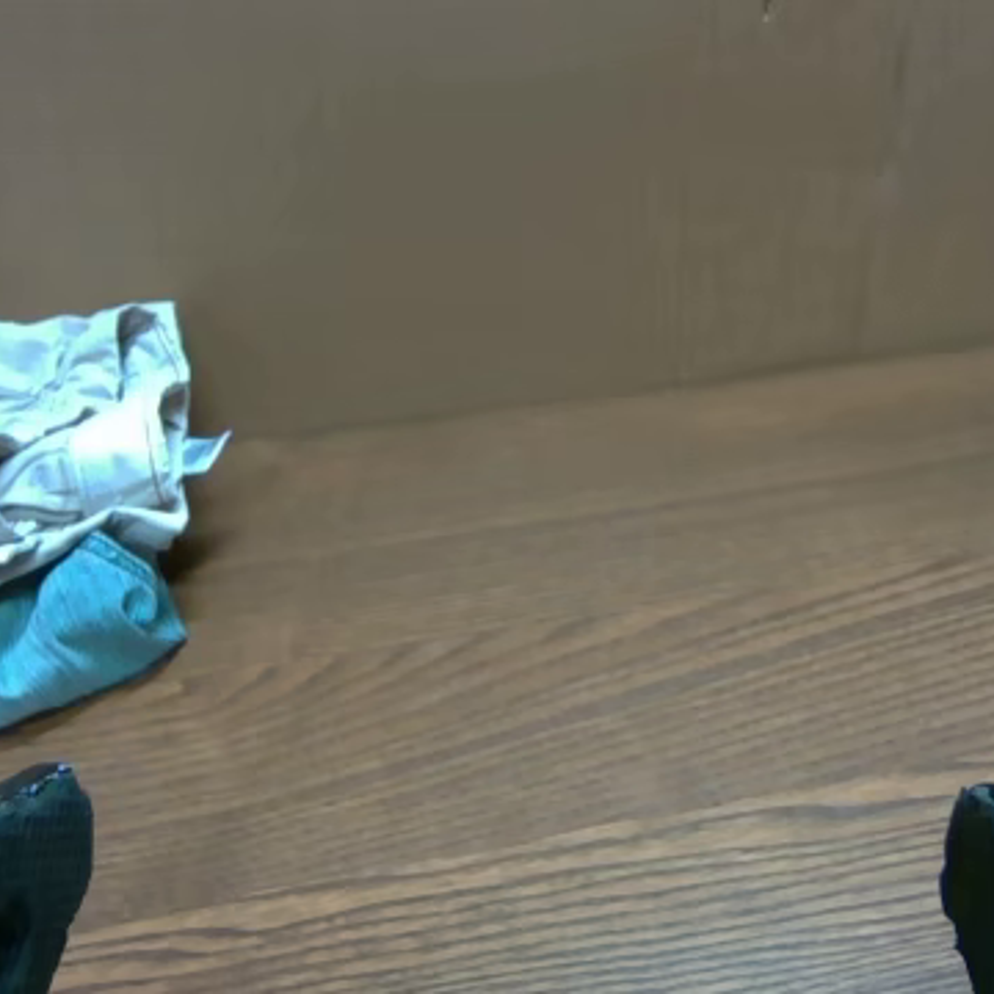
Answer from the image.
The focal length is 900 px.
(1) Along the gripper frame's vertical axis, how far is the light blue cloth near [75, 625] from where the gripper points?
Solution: 132 millimeters down
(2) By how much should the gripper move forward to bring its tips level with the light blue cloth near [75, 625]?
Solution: 230 millimeters
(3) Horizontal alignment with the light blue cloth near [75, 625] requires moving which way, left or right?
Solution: Left
